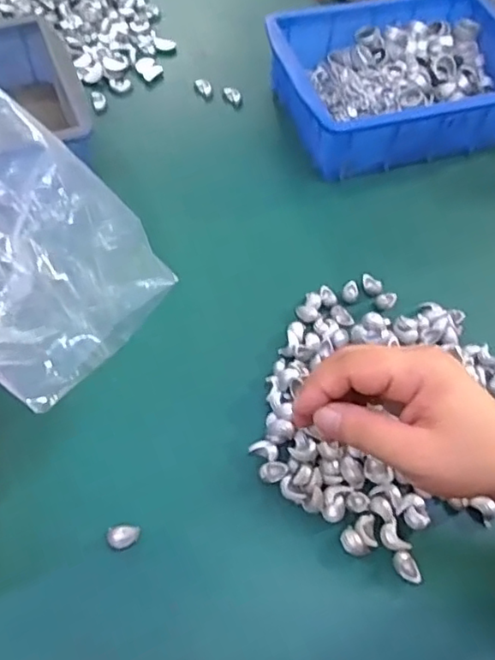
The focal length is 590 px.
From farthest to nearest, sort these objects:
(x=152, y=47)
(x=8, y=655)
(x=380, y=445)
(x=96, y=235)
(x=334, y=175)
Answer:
(x=152, y=47), (x=334, y=175), (x=96, y=235), (x=8, y=655), (x=380, y=445)

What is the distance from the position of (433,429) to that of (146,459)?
0.665 feet

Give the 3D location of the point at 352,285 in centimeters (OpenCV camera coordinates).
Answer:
(8.7, -3.7, 48.5)

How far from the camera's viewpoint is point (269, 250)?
1.681 ft

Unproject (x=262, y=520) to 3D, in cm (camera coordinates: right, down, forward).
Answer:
(1.0, 12.5, 38.9)

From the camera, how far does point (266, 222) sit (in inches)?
20.66

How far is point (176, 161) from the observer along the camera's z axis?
0.558 meters

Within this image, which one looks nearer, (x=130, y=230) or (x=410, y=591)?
(x=410, y=591)

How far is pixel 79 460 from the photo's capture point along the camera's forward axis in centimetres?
39.3

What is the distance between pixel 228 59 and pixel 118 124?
152 millimetres

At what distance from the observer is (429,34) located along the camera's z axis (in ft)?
1.976

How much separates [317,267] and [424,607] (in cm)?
26.8

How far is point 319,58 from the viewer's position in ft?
1.988

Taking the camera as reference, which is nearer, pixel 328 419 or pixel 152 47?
pixel 328 419

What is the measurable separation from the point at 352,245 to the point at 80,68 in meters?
0.344

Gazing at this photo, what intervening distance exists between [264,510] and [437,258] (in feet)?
0.870

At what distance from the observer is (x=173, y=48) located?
64.9 cm

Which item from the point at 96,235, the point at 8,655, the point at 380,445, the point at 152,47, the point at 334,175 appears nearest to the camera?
the point at 380,445

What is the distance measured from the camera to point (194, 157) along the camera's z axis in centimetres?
56.2

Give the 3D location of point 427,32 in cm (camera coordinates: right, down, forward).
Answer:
(18.7, -30.8, 60.4)

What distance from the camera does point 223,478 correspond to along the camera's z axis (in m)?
0.400

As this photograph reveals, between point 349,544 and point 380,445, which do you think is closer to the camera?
point 380,445

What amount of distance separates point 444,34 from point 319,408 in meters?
0.484
